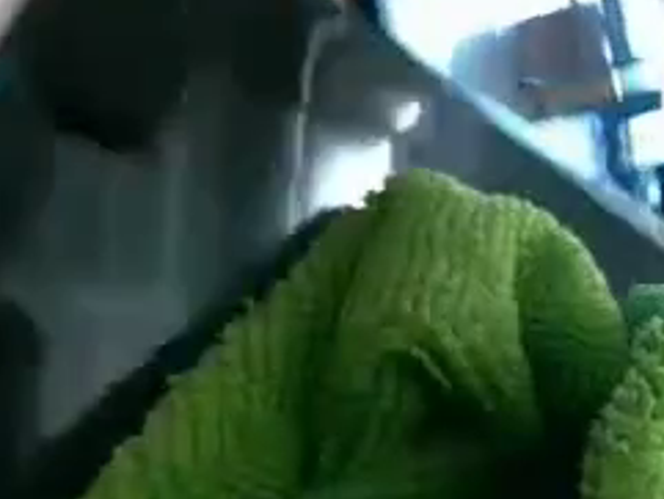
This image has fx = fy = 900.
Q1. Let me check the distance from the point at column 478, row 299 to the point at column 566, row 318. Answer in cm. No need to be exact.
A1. approximately 1 centimetre

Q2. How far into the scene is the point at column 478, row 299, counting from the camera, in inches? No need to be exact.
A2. approximately 4 inches

